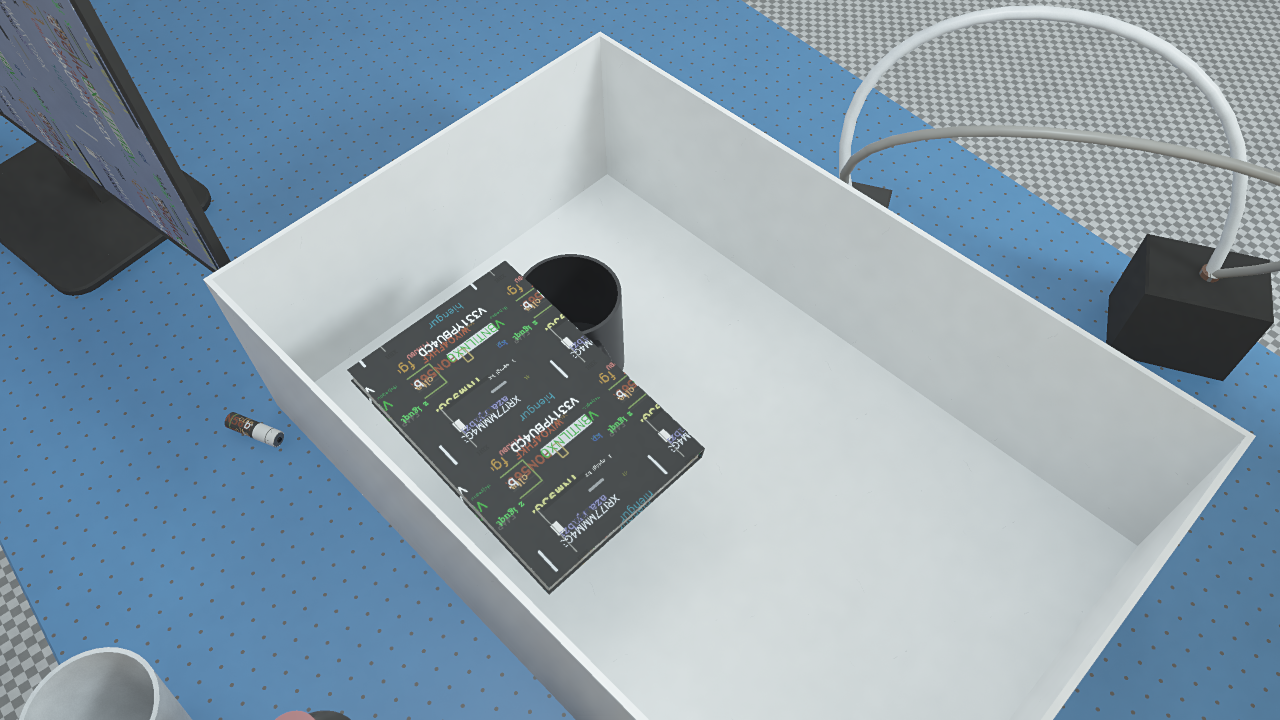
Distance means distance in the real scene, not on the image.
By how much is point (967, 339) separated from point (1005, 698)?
0.866 feet

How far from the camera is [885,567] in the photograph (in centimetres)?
74.1

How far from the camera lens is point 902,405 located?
2.709 feet

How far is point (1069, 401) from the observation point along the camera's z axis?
2.322 feet

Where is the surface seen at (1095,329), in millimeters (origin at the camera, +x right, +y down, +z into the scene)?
(413, -28, 874)

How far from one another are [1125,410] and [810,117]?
49.9 centimetres

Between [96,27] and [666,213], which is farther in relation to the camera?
[666,213]

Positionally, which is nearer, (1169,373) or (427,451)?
(427,451)

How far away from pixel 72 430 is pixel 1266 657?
37.88 inches

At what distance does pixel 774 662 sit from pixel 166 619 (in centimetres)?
45.6

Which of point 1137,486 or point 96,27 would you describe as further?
point 1137,486

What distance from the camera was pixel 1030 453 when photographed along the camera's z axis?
2.542ft

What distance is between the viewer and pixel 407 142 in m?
1.027

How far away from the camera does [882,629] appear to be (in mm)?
713

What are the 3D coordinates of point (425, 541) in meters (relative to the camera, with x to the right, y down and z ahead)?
(-0.153, 0.129, 0.685)

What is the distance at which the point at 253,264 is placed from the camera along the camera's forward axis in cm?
71.8

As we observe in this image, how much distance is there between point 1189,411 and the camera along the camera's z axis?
633 mm

